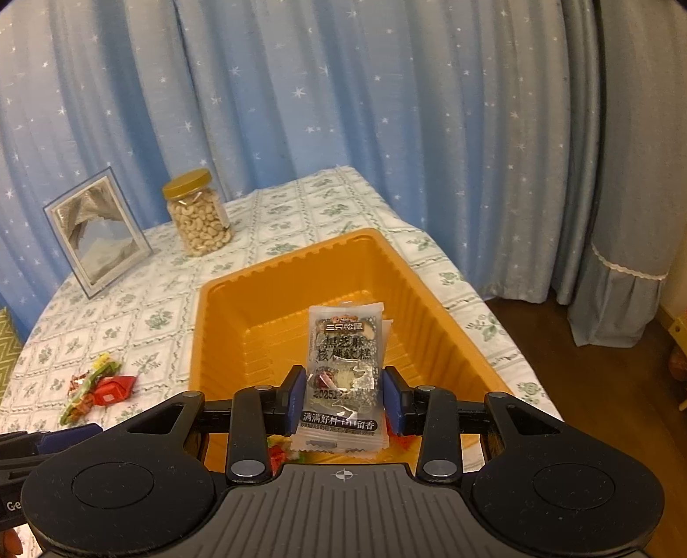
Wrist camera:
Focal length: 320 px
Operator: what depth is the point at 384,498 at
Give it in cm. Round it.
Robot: Roughly 5 cm.
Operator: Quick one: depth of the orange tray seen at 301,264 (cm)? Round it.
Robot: Roughly 36 cm.
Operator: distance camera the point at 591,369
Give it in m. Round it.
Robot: Roughly 0.95 m.
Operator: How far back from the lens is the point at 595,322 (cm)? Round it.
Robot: Roughly 96 cm.
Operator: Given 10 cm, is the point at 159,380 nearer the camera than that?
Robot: No.
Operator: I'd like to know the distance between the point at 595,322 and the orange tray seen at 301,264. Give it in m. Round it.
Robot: Roughly 1.18 m.
